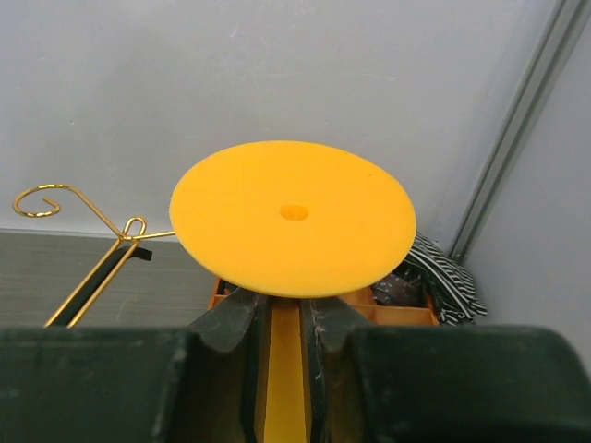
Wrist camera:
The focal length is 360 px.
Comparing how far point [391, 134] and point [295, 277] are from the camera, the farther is point [391, 134].
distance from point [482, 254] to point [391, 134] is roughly 27.7 cm
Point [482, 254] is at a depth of 64.7 cm.
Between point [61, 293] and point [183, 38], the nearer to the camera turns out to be point [183, 38].
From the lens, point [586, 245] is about 42.1 cm away.
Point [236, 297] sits 10.2 cm from the camera.
